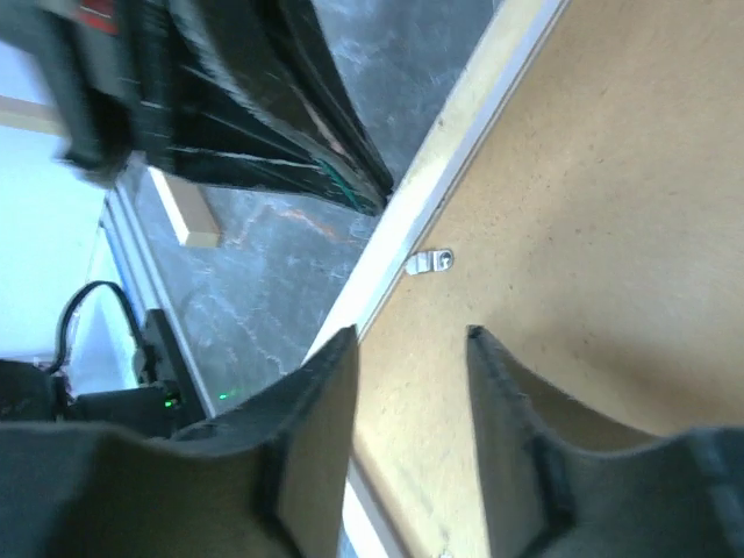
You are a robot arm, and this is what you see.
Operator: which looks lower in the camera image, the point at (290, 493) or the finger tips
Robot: the point at (290, 493)
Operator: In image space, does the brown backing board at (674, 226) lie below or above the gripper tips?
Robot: above
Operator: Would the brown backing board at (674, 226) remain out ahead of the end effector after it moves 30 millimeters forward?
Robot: no
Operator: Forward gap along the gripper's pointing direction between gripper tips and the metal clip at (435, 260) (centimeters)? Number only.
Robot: 4.3
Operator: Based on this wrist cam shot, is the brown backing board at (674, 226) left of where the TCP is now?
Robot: no
